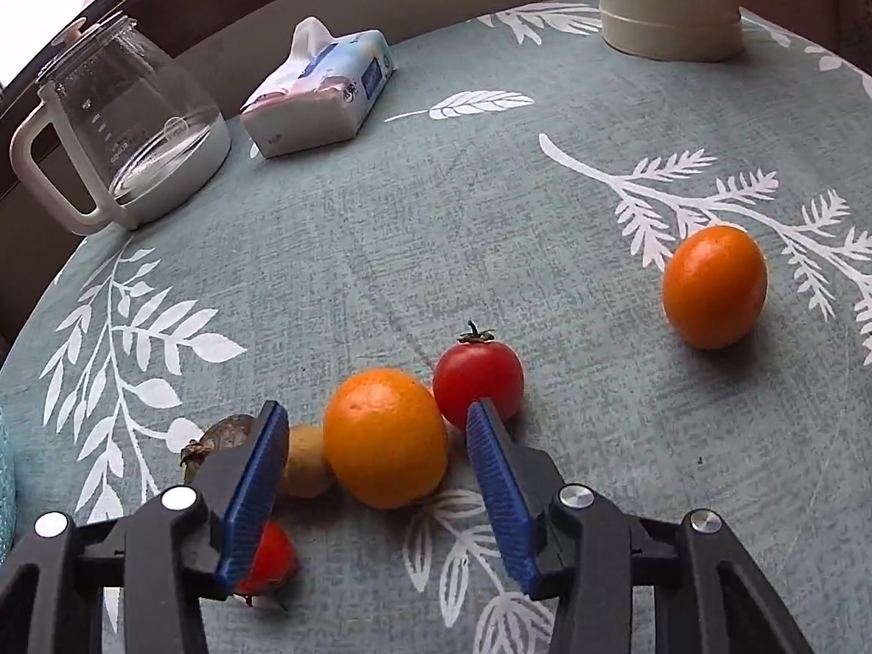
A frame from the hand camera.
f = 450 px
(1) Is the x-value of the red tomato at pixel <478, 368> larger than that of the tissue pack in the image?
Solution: yes
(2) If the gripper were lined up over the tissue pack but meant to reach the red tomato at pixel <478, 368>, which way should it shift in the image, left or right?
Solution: right
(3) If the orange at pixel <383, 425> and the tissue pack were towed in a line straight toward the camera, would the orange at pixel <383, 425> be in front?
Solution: yes
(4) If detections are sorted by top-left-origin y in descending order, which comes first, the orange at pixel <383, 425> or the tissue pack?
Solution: the orange
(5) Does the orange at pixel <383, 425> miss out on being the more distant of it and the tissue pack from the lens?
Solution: yes
